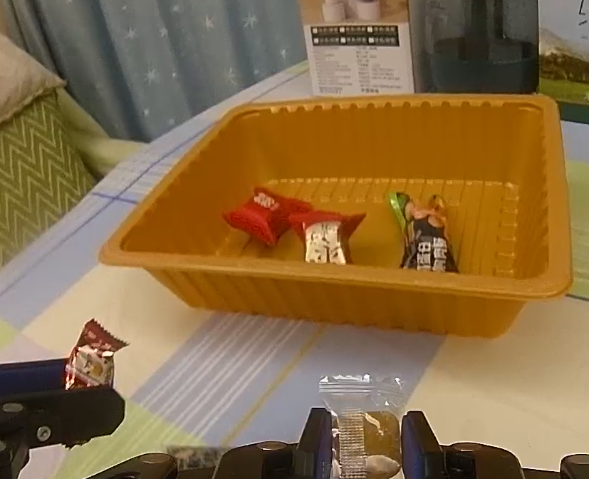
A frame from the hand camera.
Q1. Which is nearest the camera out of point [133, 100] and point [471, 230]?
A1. point [471, 230]

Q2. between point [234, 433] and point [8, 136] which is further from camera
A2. point [8, 136]

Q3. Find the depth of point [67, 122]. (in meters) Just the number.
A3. 1.219

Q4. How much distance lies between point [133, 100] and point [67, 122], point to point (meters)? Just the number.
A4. 0.183

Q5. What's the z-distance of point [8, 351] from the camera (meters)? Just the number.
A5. 0.371

